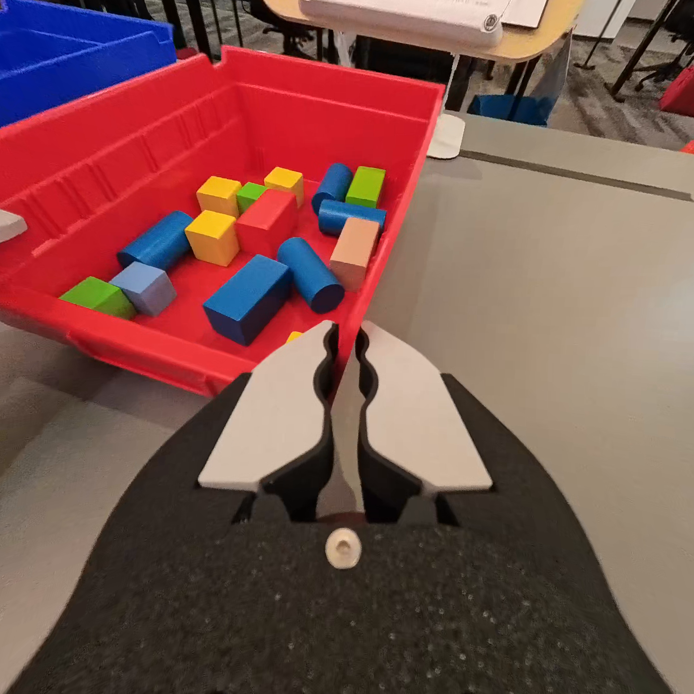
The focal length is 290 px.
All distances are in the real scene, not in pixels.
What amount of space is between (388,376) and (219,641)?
0.226 ft

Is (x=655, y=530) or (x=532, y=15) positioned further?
(x=532, y=15)

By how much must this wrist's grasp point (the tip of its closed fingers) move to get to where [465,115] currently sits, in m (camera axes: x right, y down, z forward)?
(0.208, -0.396, 0.366)

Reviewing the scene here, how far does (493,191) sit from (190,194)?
0.34m

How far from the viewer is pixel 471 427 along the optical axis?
0.08 m

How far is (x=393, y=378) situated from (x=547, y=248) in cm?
30.8

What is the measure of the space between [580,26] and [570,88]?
79.66 inches

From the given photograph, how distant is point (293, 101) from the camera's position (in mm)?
285

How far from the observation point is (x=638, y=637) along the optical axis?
0.14 meters

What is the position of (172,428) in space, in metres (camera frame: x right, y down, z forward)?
(-0.104, 0.049, 0.173)

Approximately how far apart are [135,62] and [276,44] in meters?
4.12

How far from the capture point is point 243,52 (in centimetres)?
26.7

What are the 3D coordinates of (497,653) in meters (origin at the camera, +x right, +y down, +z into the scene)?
(0.020, 0.041, 0.039)

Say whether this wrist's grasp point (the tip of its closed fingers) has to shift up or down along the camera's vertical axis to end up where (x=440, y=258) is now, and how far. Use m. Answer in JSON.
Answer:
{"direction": "up", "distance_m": 0.076}

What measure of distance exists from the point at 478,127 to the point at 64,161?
0.55 m

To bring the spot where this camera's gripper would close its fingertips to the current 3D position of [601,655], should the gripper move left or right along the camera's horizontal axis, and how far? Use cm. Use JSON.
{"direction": "right", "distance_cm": 3.5}

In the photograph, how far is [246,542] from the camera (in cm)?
5.0

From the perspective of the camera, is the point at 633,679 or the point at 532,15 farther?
the point at 532,15

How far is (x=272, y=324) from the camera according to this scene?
21.8cm

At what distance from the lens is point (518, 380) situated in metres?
0.21

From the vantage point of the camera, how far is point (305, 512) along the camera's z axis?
15.3cm

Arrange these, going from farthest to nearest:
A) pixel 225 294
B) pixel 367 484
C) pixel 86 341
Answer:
pixel 225 294 > pixel 86 341 > pixel 367 484

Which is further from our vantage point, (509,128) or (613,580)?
(509,128)

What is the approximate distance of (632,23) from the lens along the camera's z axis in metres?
4.24

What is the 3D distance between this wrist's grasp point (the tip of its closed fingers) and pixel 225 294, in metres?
0.10

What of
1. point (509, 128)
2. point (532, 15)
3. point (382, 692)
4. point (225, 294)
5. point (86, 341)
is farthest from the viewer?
point (509, 128)

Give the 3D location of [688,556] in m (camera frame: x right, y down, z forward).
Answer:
(0.181, 0.111, 0.155)
